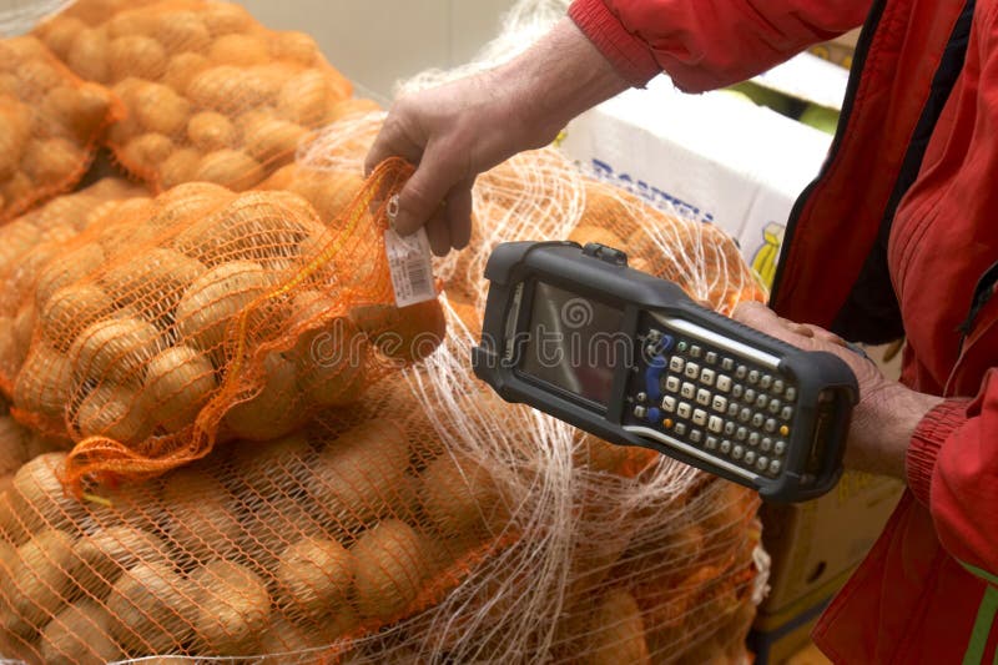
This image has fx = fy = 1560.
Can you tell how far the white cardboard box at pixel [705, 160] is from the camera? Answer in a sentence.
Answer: That's 143.3cm.
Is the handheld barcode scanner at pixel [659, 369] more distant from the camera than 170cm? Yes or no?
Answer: no
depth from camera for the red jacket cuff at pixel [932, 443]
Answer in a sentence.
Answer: That's 90.2cm.
